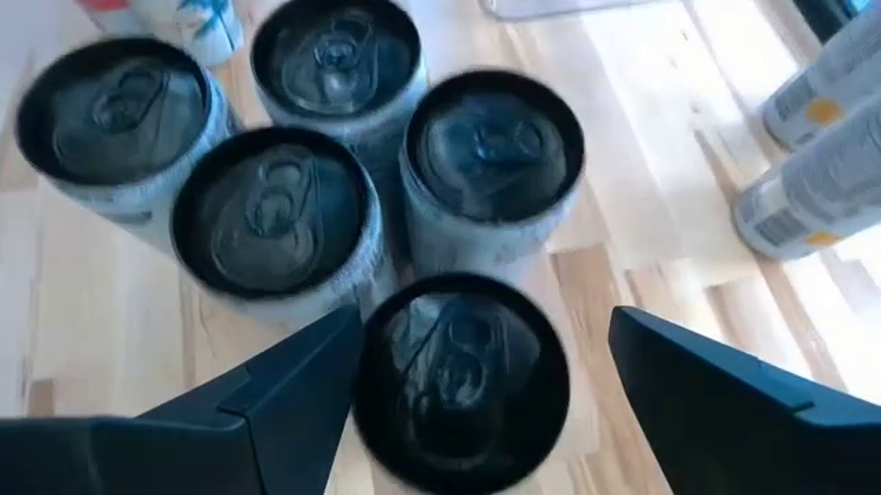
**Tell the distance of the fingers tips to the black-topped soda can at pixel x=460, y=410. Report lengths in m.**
The black-topped soda can at pixel x=460, y=410 is 0.022m away.

